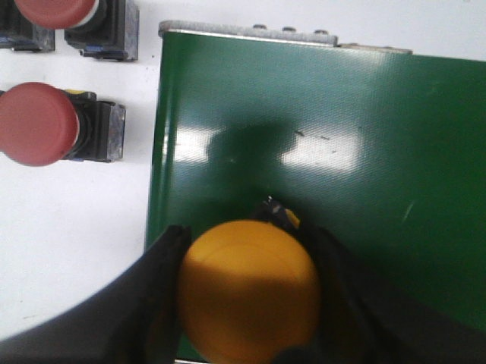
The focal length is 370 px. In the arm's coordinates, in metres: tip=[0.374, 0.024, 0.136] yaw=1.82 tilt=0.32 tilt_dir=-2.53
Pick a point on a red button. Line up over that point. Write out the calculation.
Red button: pixel (39, 124)
Going straight down, the gripper lands at: (242, 273)
Offset right in the picture ~ -0.096 m
Offset up in the picture ~ 0.045 m
Picture right, in the arm's axes = (cos(yaw), sin(yaw)) = (cos(1.82), sin(1.82)) = (-0.247, 0.969)
Picture up, in the arm's axes = (-sin(yaw), cos(yaw)) = (-0.969, -0.247)
Move = offset right * picture right + offset up * picture up = -0.096 * (-0.247, 0.969) + 0.045 * (-0.969, -0.247) = (-0.020, -0.104) m
Goal = tip + move = (0.374, 0.024) + (-0.020, -0.104) = (0.354, -0.080) m
Length of the move = sqrt((-0.020)**2 + (-0.104)**2) = 0.106 m
Lined up before moving (within 0.02 m)? 0.106 >= 0.02, so no
